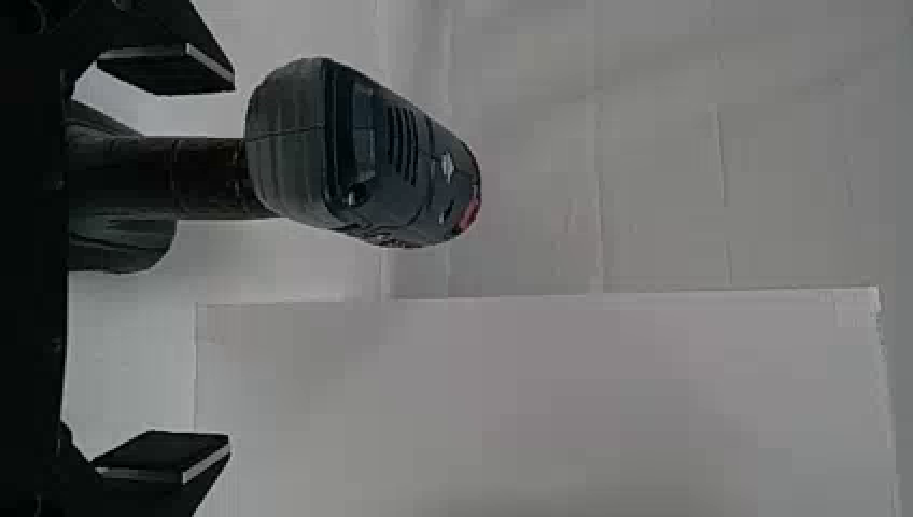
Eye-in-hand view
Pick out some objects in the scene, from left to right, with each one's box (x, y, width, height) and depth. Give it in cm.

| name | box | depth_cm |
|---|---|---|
| black cordless drill | [67, 58, 415, 216] | 11.1 |
| white paper sheet | [196, 289, 700, 228] | 26.3 |

